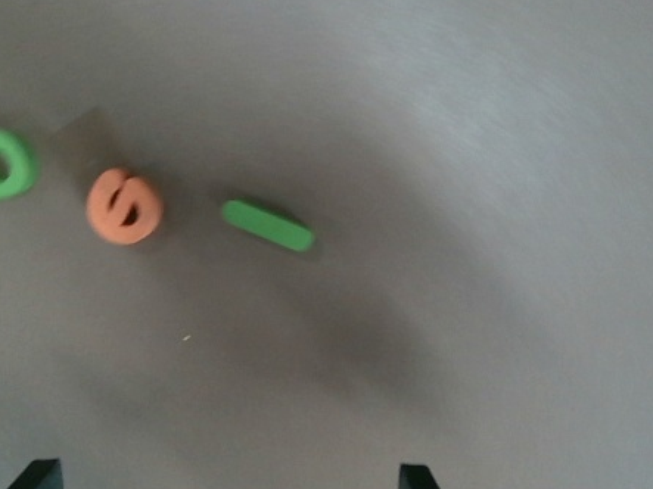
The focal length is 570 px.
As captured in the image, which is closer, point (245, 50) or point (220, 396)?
point (245, 50)

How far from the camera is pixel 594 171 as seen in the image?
197 mm

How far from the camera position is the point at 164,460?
0.753 feet

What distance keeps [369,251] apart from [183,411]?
99 mm

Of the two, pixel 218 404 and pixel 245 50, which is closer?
pixel 245 50

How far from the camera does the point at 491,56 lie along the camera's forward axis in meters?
0.192

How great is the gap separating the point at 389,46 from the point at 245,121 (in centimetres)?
5.4

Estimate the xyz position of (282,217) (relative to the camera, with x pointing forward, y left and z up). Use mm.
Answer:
(205, 16, 10)

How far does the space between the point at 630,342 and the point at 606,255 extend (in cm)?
3.3

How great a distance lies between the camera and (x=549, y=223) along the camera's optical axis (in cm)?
20.1

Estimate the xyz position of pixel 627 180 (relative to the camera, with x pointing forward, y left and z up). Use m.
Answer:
(0.197, -0.098, 0.021)

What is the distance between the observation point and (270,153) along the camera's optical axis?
0.201 meters

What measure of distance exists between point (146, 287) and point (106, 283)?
1.6 centimetres

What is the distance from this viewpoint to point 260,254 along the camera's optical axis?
0.209 meters

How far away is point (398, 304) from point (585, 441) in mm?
87

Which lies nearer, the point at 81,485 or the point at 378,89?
the point at 378,89

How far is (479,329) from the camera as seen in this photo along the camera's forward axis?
210 millimetres

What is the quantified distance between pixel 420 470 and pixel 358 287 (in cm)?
8.0

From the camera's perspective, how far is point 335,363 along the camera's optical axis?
0.709 feet

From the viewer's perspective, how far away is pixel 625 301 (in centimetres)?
20.5

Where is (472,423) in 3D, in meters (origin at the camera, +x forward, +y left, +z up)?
(0.218, -0.055, -0.068)
